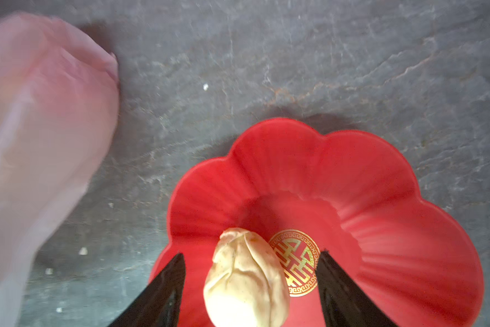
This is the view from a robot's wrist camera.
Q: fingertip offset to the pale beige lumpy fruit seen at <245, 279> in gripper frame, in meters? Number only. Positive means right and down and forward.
(-0.001, 0.050, 0.025)
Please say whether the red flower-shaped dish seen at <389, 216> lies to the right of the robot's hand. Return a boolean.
True
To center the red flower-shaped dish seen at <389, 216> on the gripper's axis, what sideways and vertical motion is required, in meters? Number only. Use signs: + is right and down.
(0.127, 0.031)
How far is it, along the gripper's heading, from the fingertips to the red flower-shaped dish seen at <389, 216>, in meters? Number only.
0.064
